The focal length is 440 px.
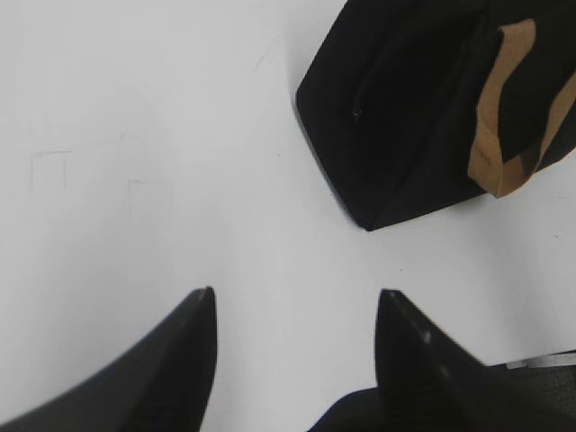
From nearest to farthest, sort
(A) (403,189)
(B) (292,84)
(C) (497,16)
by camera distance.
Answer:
1. (C) (497,16)
2. (A) (403,189)
3. (B) (292,84)

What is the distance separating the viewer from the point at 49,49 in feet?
1.421

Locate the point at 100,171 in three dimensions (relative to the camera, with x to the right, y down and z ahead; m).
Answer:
(-0.166, -0.028, 0.389)

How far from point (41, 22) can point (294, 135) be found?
0.907 feet

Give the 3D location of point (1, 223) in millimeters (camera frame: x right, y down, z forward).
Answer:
(-230, 16, 354)

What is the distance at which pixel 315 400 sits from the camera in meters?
0.332

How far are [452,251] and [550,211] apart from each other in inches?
4.46

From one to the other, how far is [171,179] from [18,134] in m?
0.137

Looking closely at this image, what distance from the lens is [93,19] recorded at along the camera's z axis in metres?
0.460

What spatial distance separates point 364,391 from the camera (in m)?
0.335

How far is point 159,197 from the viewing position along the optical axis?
1.264 feet

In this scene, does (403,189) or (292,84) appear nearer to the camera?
(403,189)

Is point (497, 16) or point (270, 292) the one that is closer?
point (497, 16)

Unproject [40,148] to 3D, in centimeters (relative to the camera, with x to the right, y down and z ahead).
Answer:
(-21.8, -4.8, 38.7)

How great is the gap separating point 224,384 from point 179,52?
329 millimetres

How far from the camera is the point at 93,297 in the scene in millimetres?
345

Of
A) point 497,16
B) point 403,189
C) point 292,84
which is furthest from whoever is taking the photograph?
point 292,84

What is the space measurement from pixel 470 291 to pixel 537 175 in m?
0.152

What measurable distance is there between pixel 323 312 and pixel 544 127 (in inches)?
8.29

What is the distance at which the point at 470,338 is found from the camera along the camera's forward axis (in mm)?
362

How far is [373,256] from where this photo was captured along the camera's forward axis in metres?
0.385

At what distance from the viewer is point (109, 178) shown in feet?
1.269
